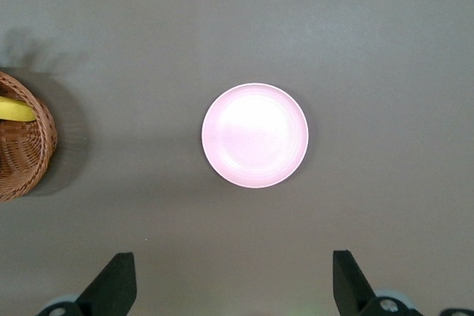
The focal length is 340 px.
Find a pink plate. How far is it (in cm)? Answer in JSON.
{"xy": [255, 129], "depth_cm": 63.3}
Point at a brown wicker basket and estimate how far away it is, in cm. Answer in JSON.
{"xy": [23, 144], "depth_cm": 63.5}
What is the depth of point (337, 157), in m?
0.646
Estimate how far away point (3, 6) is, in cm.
60.6
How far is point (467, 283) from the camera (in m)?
0.689
